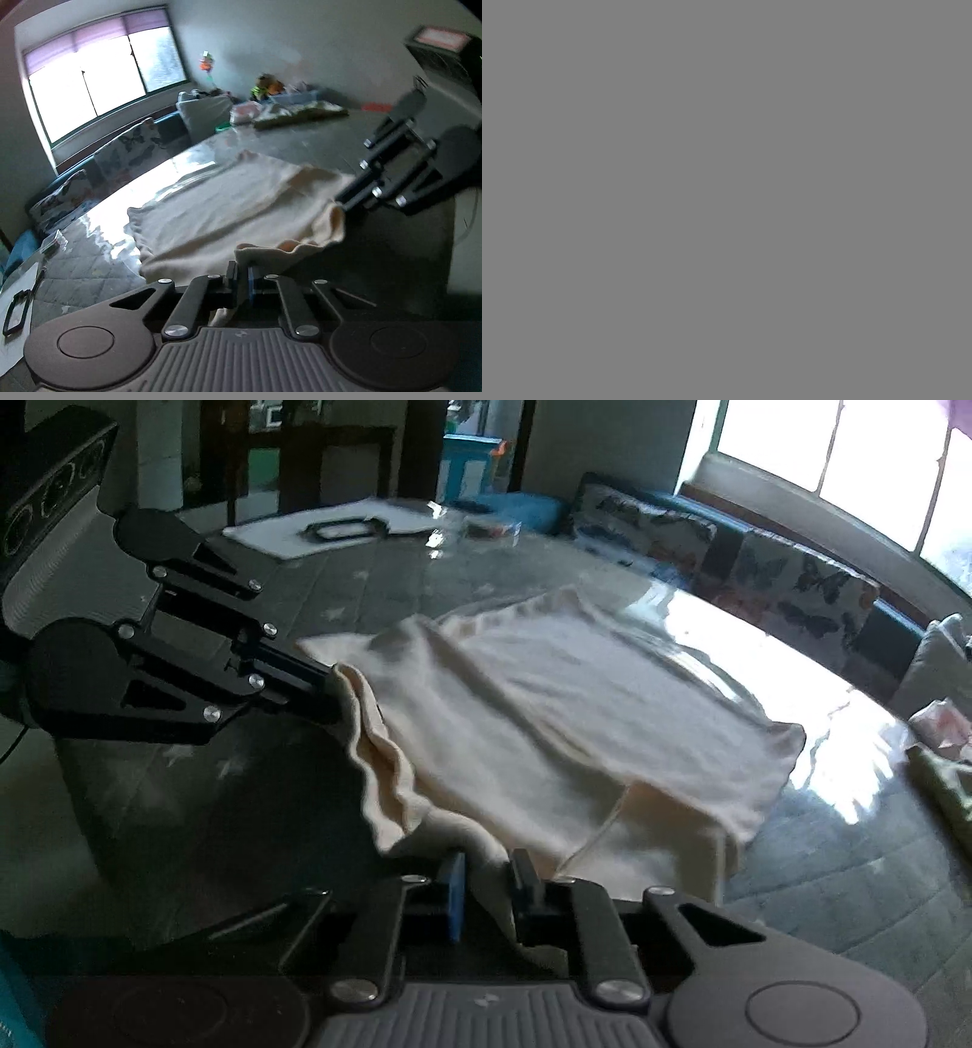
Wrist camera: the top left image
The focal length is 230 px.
Measure the straight-line distance from the spot at 221,98 to the glossy table located at 300,142. I need it in meters. 1.93
Measure the straight-line distance from the spot at 164,106 to the spot at 213,126. I need it in meters. 0.96
Measure the straight-line distance from the spot at 105,243 to the spot at 247,216. I need it in meters. 0.26
